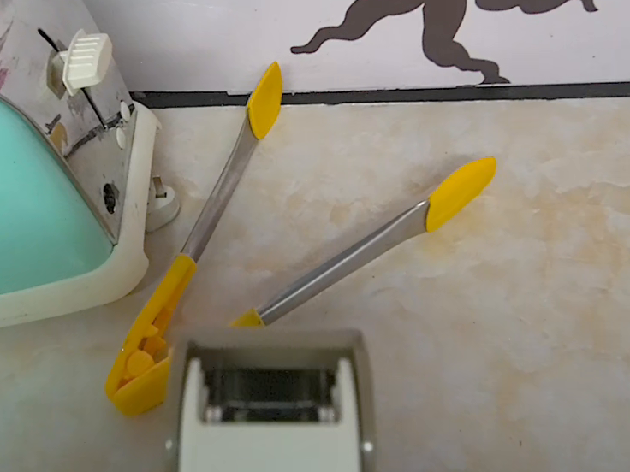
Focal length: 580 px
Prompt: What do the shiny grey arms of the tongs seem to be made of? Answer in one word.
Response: Metal

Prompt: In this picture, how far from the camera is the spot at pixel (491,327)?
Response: Estimated at 38.7 centimetres.

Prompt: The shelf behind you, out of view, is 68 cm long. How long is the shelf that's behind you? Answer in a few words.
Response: 68 cm

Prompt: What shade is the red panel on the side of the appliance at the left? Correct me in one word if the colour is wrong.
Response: Turquoise

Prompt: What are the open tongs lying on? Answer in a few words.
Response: The marbled countertop

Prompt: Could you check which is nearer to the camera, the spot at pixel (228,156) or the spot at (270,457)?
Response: The spot at (270,457) is closer.

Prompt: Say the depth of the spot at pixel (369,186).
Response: Looks like 46.6 centimetres.

